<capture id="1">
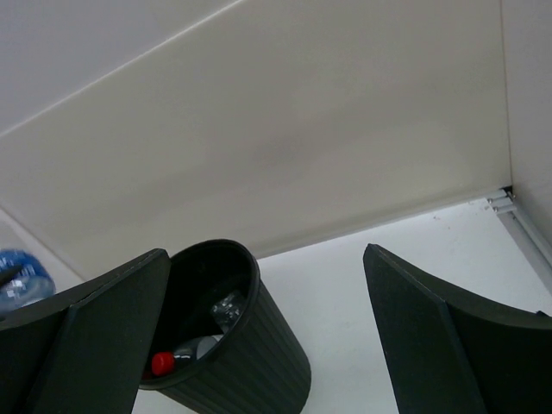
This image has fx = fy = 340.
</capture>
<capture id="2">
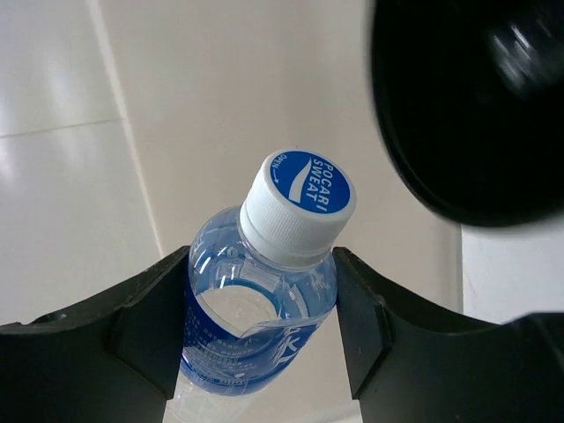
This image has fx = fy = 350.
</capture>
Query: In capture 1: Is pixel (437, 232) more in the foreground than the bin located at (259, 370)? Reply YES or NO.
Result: NO
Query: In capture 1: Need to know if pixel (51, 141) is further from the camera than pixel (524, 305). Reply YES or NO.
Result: YES
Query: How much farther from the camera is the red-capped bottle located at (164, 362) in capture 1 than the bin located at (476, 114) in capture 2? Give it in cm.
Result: 17.1 centimetres
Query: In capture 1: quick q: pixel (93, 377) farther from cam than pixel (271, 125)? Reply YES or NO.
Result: NO
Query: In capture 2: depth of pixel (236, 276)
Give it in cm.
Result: 11.1 centimetres
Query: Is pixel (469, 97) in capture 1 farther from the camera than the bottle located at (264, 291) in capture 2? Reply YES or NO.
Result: YES
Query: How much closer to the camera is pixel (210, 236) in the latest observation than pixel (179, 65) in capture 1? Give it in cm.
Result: 51.3 centimetres
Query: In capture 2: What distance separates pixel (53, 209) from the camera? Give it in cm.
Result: 52.6 centimetres
